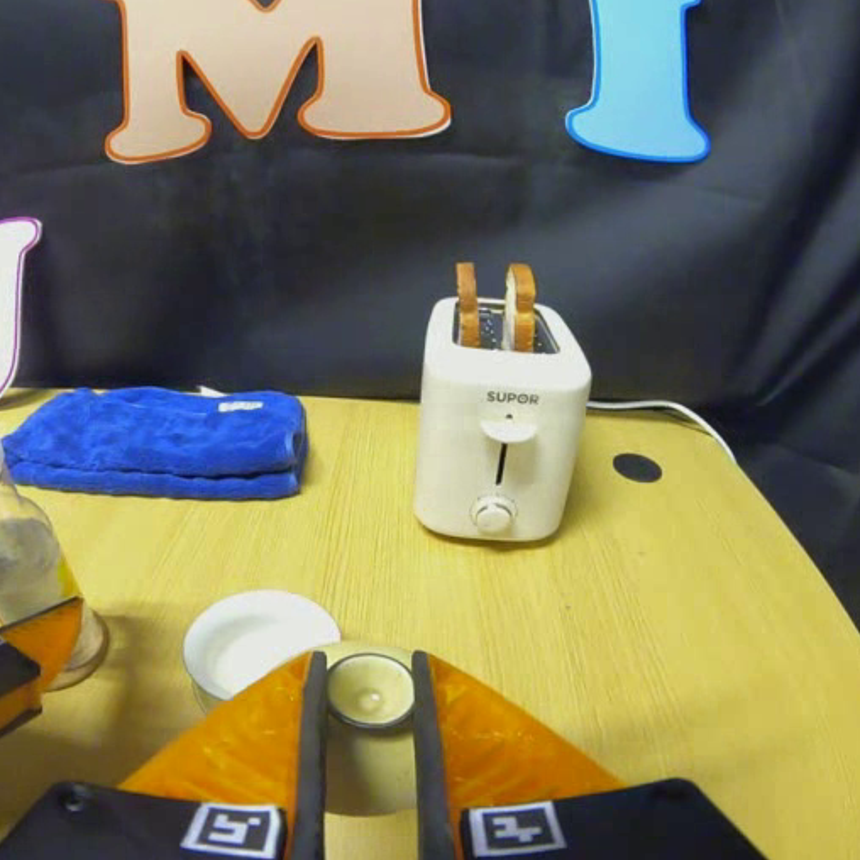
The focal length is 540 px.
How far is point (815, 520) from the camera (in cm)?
61.7
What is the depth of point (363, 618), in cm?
37.6
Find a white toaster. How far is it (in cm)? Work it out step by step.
Pixel: (500, 396)
Edges: (421, 415), (579, 426)
Size in pixels = sqrt((579 - 421)^2 + (426 - 415)^2) = 158 px
True size: about 12.1 cm
Depth = focal length * true size / size in pixels = 540 * 12.1 / 158 = 41.4 cm
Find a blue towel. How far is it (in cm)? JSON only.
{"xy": [139, 439], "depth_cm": 55.6}
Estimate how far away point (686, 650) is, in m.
0.322
